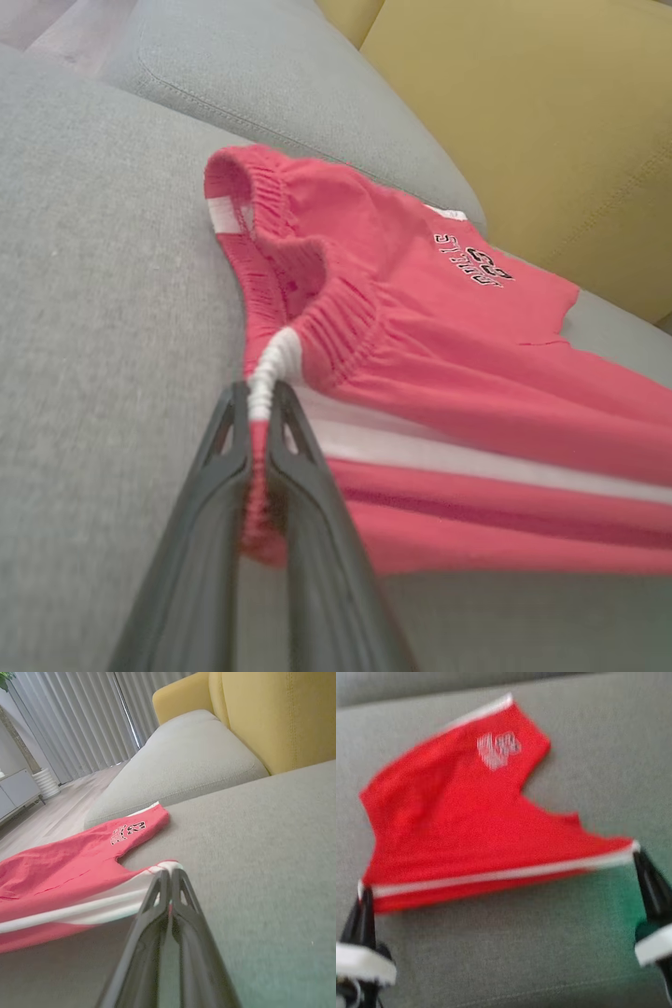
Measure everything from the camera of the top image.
How far off is the spot at <86, 290> from whoever took this picture?
15.2 cm

Which one is farther, camera-wise: the spot at <147, 426> or the spot at <657, 247>?
The spot at <657, 247>

How far does the spot at <645, 305> lie from the point of view of this shot?
77.5 cm

Looking at this photo, what's the depth of the yellow backrest at <575, 120>?
71.1 cm

Roughly how far is the spot at <645, 305> from the yellow backrest at <575, 120> in the actual scene?
29.8 cm

Camera-wise, the spot at <397, 65> or the spot at <23, 197>, which is closer?
The spot at <23, 197>

